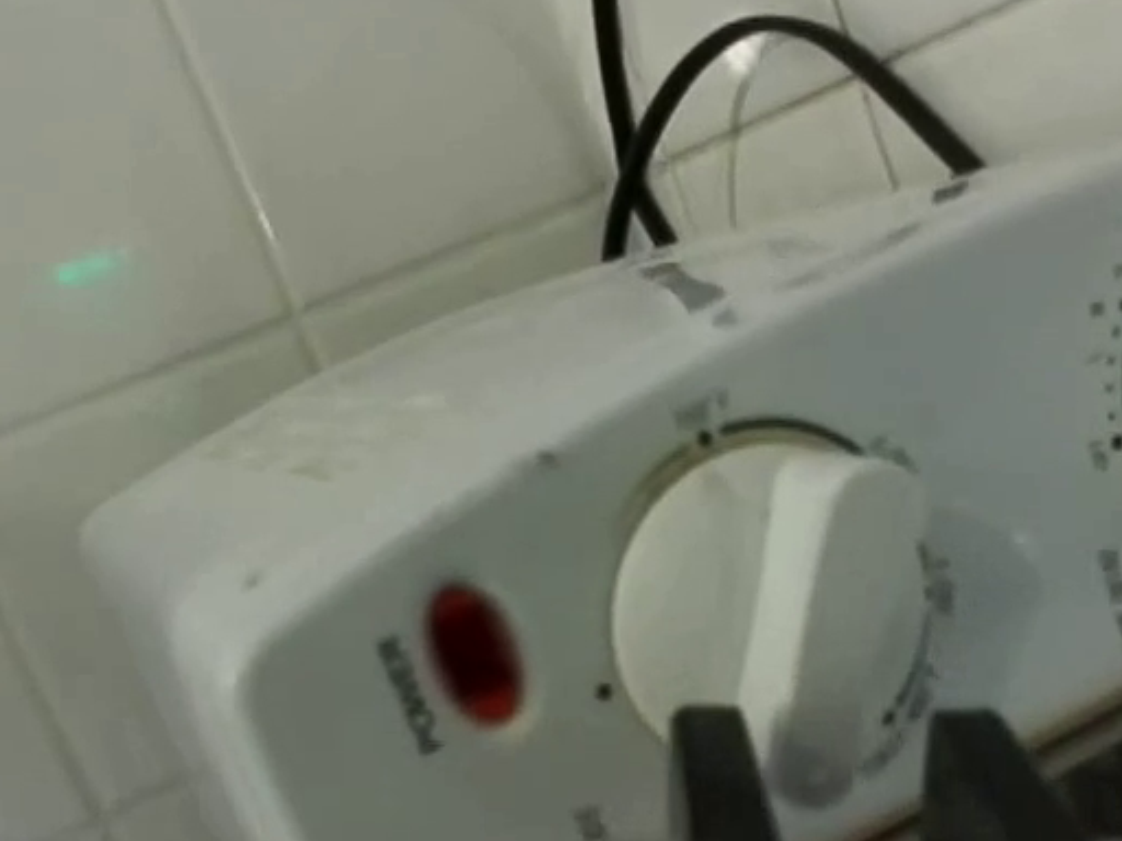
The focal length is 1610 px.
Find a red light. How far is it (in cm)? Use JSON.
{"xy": [476, 660], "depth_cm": 17.8}
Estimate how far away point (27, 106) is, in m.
0.46
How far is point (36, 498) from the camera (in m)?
0.46
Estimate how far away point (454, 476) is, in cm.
18.1
